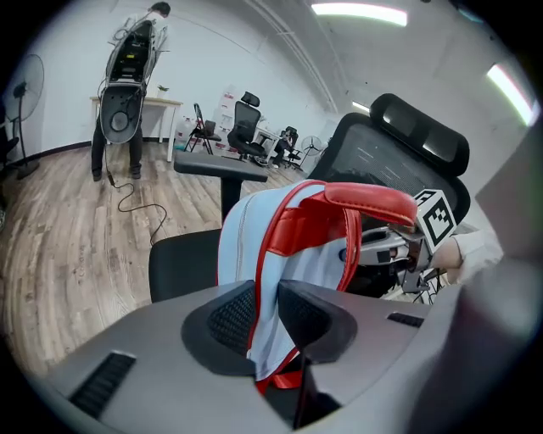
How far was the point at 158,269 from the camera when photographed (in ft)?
0.730

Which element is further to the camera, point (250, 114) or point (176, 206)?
point (250, 114)

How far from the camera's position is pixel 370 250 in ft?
0.485

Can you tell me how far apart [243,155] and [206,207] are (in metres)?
1.309

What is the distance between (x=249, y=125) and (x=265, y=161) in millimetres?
1284

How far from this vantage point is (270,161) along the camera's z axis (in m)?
3.669

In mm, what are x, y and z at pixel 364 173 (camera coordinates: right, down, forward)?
(318, -148, 366)

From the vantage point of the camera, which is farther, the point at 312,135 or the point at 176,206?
the point at 312,135

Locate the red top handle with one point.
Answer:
(373, 199)

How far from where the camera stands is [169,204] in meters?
0.923

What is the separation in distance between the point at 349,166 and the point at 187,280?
0.574 m

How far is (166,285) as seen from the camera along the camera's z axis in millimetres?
210

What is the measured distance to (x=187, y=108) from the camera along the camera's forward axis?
1653mm

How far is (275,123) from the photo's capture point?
3.235 m

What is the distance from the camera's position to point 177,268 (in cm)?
24.8

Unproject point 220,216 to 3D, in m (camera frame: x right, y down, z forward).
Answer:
(-0.453, -0.001, 1.102)

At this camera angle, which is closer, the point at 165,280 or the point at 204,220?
the point at 165,280

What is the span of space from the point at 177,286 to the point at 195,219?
84.2 cm
